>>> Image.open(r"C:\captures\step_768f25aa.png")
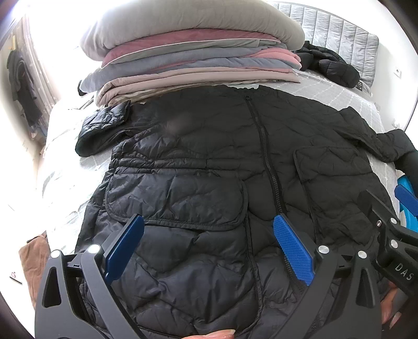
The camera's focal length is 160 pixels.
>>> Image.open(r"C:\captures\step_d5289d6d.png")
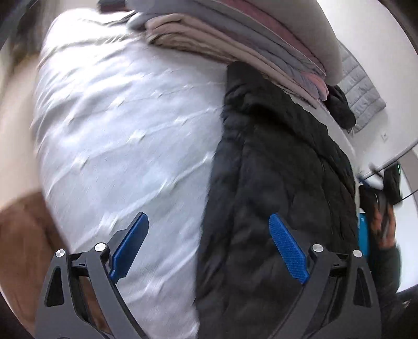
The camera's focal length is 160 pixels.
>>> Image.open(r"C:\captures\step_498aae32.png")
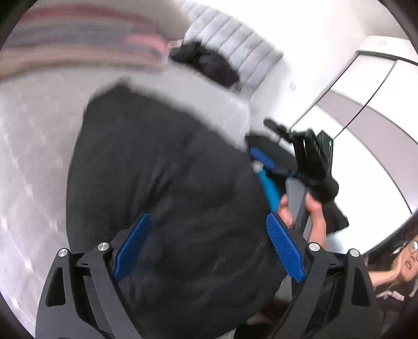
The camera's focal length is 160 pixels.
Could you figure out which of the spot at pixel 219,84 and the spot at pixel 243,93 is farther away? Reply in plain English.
Looks like the spot at pixel 243,93.
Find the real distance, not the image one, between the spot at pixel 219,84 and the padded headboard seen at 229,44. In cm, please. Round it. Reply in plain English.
They're about 66 cm apart.
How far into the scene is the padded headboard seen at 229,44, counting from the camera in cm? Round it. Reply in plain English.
It's roughly 124 cm from the lens.
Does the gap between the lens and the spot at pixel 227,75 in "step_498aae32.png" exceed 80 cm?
Yes.
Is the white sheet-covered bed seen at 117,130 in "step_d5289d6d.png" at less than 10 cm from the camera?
No.
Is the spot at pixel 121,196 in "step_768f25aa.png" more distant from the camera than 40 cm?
No.
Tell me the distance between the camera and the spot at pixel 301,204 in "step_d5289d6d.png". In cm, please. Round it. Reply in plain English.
I'd estimate 22 cm.
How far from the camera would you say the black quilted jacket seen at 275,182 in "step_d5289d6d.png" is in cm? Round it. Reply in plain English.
21 cm, roughly.
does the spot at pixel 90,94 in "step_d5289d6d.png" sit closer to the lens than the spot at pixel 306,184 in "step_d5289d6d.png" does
Yes.
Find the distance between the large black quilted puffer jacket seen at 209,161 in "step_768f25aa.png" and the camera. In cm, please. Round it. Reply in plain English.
Depth: 26 cm.
